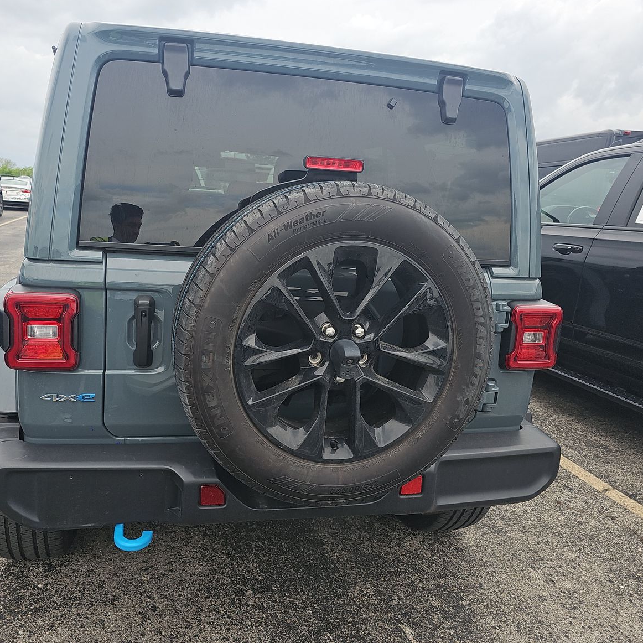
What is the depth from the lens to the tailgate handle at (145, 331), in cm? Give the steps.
Edge pixels: (144, 295), (143, 368)
Actual size across the line of sight ≈ 20.1 cm
Apparent size = sqrt((144 - 143)^2 + (368 - 295)^2) = 73 px
Focal length ≈ 590 px
Distance = focal length * actual size / apparent size = 590 * 20.1 / 73 = 162.5 cm
